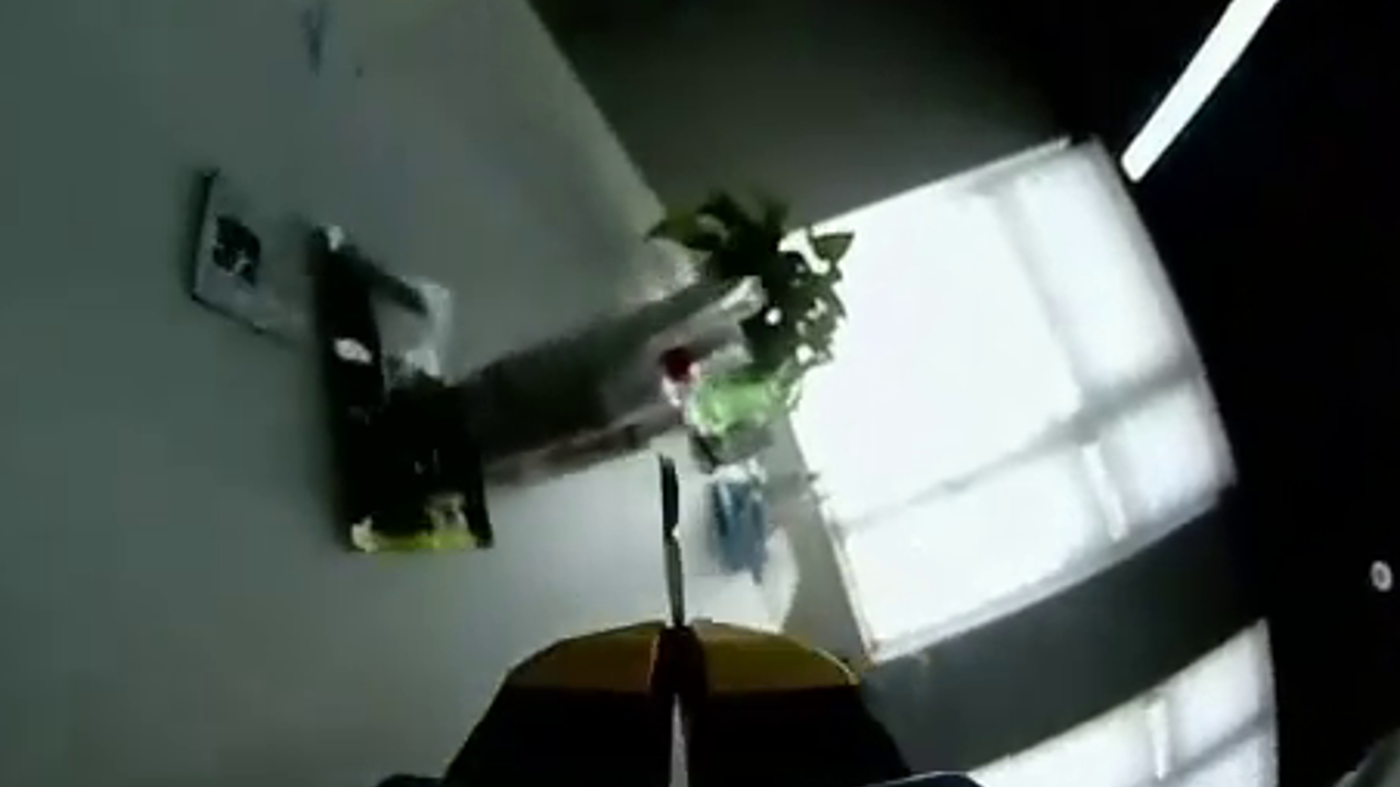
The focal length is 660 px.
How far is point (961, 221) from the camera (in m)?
2.596
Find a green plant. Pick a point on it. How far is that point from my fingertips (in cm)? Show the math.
Where the fingertips would meet: at (662, 579), depth ≈ 12.4 cm
Green plant: at (741, 240), depth ≈ 112.2 cm
Ahead = object depth - fingertip depth = 112.2 - 12.4 = 99.8 cm
Right of the fingertips ≈ 11.8 cm
Down from the fingertips ≈ -19.7 cm
Distance = √(ahead² + right² + down²) = √(99.8² + 11.8² + (-19.7)²) = 102.4 cm
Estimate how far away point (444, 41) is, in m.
0.545
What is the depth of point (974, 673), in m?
2.163
